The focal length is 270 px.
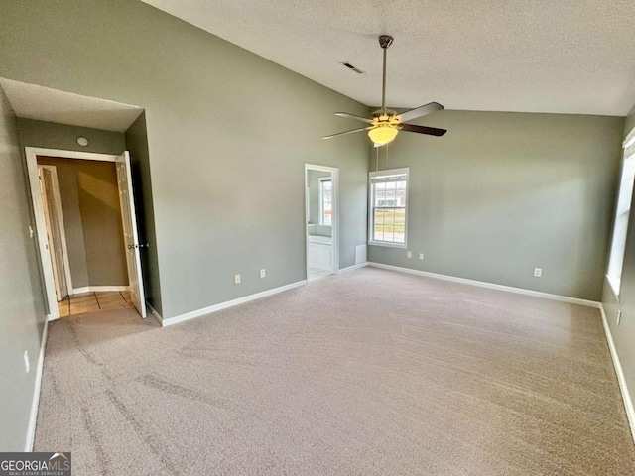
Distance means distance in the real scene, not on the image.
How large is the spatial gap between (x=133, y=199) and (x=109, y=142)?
3.50 feet

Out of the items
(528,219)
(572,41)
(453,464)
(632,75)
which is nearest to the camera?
(453,464)

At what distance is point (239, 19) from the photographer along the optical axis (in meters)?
2.87

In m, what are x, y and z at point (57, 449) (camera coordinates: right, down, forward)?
(-1.55, 1.26, 1.63)

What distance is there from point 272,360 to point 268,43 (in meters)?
3.58

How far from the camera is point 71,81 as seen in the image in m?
2.46

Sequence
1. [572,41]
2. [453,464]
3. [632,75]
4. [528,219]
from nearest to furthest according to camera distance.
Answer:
[453,464], [572,41], [632,75], [528,219]

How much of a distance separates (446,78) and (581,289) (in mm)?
3437

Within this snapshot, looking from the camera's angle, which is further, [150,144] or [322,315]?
[322,315]

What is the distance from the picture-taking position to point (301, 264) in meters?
4.71

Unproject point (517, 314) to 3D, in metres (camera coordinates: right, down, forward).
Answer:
(2.56, 0.98, 3.50)

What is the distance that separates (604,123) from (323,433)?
486 centimetres

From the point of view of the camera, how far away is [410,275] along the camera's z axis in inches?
212

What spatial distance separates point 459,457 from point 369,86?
4.40 metres

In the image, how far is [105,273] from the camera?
4676mm

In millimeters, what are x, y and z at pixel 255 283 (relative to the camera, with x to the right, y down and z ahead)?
(-930, 677, 4102)

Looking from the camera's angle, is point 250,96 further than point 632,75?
Yes

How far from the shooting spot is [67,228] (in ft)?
14.5

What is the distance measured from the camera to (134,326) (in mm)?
3246

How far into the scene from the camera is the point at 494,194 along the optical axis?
4.36 m

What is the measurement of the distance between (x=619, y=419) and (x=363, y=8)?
3.52m

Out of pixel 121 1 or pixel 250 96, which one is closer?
pixel 121 1

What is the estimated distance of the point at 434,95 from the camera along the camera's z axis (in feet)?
12.7
